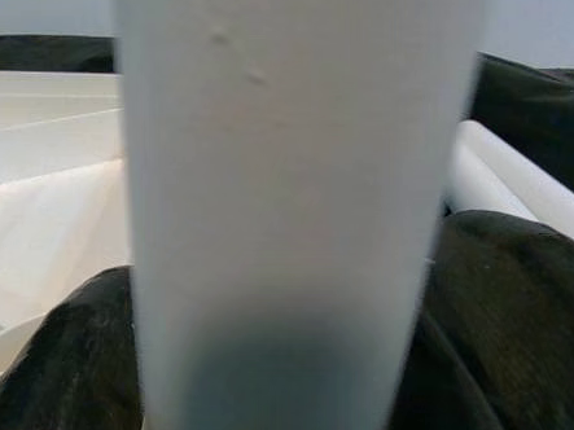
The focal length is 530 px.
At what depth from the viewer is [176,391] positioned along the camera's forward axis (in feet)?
0.207

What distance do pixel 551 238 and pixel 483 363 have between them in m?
0.019

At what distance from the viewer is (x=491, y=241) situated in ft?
0.243

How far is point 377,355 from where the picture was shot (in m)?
0.064

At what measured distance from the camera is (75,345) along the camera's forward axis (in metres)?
0.062

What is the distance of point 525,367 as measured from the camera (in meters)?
0.065

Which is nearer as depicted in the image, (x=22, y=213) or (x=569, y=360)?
(x=569, y=360)

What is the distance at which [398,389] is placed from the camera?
68 mm

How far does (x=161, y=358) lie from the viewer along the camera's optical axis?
6.8cm

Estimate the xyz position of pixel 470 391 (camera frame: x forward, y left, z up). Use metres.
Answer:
(0.066, -0.022, -0.021)

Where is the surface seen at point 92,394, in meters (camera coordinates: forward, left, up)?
(0.062, 0.023, -0.021)

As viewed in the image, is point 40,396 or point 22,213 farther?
point 22,213

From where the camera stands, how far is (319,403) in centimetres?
5.9

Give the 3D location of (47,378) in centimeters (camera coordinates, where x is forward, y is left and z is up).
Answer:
(5.8, 2.7, -1.9)

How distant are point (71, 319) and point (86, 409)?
0.037 feet

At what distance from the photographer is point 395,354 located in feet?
0.221
